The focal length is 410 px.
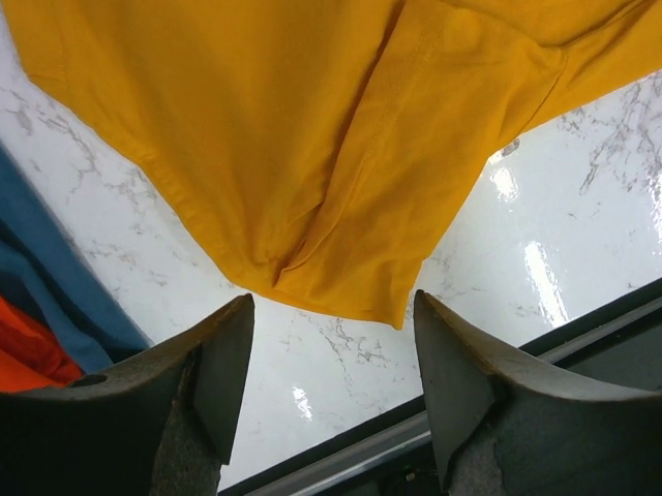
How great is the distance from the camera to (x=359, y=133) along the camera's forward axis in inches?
7.63

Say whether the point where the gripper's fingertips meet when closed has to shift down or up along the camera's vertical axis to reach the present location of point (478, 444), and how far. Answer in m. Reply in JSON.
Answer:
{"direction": "down", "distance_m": 0.019}

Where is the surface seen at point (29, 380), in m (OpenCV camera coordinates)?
(-0.154, 0.066, 0.201)

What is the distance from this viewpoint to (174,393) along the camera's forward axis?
72 millimetres

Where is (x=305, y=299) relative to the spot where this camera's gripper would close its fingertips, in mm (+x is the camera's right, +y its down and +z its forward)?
(-16, 10, 83)

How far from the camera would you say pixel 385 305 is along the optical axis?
9.21 inches

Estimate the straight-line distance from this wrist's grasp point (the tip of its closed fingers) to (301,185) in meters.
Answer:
0.079

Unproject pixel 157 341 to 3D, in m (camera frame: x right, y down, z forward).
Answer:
(-0.112, 0.058, 0.252)

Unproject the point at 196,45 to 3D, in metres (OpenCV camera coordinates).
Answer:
(-0.063, -0.091, 0.179)

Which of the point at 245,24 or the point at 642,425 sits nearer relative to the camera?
the point at 642,425

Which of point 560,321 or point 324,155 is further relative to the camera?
point 560,321

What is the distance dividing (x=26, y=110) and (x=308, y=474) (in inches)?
11.97

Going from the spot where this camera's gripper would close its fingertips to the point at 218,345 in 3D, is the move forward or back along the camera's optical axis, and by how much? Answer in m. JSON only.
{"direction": "back", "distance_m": 0.051}

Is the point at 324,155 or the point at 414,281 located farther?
the point at 414,281

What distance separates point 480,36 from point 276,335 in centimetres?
19.7

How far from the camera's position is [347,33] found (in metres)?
0.181

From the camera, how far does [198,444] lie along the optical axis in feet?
0.276

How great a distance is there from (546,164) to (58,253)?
26.8 cm

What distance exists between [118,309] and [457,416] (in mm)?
212

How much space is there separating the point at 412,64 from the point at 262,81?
0.069 meters

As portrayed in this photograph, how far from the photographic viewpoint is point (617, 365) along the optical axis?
0.297m

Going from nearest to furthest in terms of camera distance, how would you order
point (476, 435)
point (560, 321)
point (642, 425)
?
point (642, 425)
point (476, 435)
point (560, 321)

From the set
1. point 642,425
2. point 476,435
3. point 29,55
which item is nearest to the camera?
point 642,425

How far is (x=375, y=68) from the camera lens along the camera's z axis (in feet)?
0.612

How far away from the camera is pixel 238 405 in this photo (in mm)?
119

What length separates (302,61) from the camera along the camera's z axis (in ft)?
0.608

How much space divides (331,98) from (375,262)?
0.280 ft
